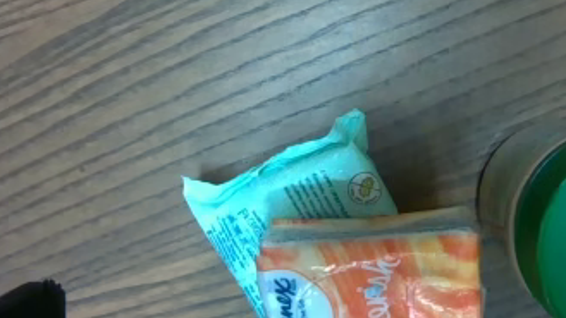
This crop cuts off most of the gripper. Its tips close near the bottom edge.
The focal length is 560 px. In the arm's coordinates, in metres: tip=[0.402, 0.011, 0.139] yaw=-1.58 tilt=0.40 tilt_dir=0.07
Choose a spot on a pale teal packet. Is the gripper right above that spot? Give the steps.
Pale teal packet: at (317, 181)
Going straight down, the gripper lands at: (345, 195)
Offset right in the image ≈ -0.011 m
Offset up in the image ≈ 0.005 m
Image right, in the arm's axes = (cos(yaw), sin(yaw)) = (cos(-1.58), sin(-1.58)) = (-0.009, -1.000)
Image up, in the arm's axes = (-sin(yaw), cos(yaw)) = (1.000, -0.009)
Move = offset right * image right + offset up * image up = -0.011 * (-0.009, -1.000) + 0.005 * (1.000, -0.009) = (0.005, 0.011) m
Goal = tip + move = (0.402, 0.011) + (0.005, 0.011) = (0.407, 0.022) m
Length of the move = sqrt(0.005^2 + 0.011^2) = 0.012 m
Lined up (within 0.02 m)? 0.012 < 0.02, so yes
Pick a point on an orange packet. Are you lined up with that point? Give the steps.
Orange packet: at (367, 281)
Going straight down, the gripper lands at: (345, 195)
Offset right in the image ≈ 0.007 m
Offset up in the image ≈ -0.026 m
Image right, in the arm's axes = (cos(yaw), sin(yaw)) = (cos(-1.58), sin(-1.58)) = (-0.009, -1.000)
Image up, in the arm's axes = (-sin(yaw), cos(yaw)) = (1.000, -0.009)
Move = offset right * image right + offset up * image up = 0.007 * (-0.009, -1.000) + (-0.026) * (1.000, -0.009) = (-0.026, -0.007) m
Goal = tip + move = (0.402, 0.011) + (-0.026, -0.007) = (0.376, 0.004) m
Length of the move = sqrt((-0.026)^2 + (-0.007)^2) = 0.027 m
Lined up (within 0.02 m)? 0.027 >= 0.02, so no
